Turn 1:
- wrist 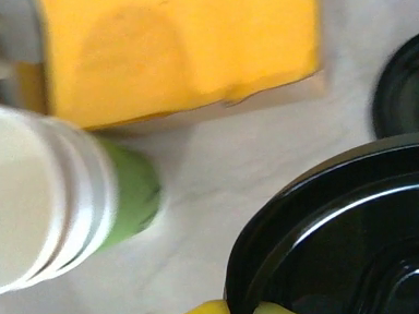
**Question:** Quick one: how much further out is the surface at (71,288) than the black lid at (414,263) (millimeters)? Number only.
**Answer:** 257

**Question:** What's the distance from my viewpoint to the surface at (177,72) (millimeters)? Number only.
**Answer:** 292

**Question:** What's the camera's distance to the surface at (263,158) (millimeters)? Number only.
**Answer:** 307

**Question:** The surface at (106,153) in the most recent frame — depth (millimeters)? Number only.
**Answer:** 246

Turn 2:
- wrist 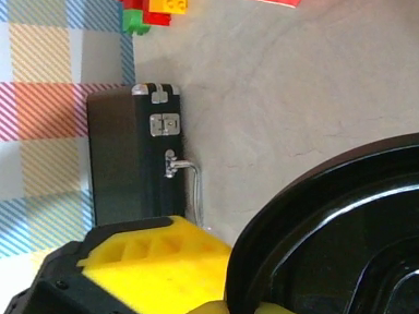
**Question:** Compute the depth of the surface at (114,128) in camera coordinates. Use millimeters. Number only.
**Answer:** 598

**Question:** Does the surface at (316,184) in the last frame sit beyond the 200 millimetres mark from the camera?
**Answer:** No.

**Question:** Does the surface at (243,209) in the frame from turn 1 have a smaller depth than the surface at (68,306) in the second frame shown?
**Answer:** No.

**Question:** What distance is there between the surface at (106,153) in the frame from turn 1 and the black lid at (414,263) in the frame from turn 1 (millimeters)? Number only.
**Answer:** 184

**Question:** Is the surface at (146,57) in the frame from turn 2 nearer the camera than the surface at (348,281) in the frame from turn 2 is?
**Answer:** No.

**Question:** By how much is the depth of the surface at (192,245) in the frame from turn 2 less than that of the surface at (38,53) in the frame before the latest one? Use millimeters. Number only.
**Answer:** 216

